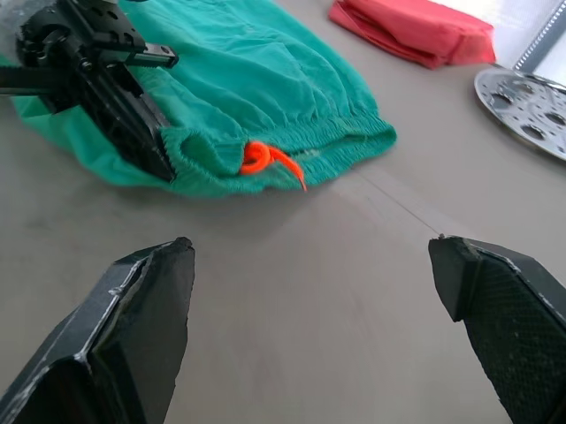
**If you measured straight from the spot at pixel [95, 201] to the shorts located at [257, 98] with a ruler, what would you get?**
13cm

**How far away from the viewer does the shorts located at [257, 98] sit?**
26cm

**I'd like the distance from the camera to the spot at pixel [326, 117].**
28cm

